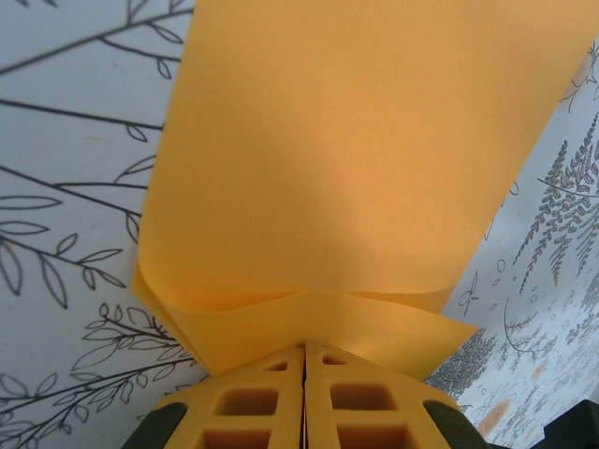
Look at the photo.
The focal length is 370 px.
> How far does the camera sit from pixel 285,307 (mm)?
82 mm
> Distance of pixel 521,90 from the lens (mm)?
98 mm
> depth of pixel 565,179
(Unit: mm)
140 mm
> What is the true 3D distance from pixel 285,307 to pixel 498,55 (mm)?
77 mm
> closest to cam between pixel 373,312 and pixel 399,54?
Pixel 399,54
> Distance, pixel 565,179 to pixel 373,312 (mm)?
100 mm
> How far off is pixel 265,289 from whoever took this picture (mm)?
76 mm
> How far is pixel 498,55 from me, looking through this camera (mm)?
87 mm
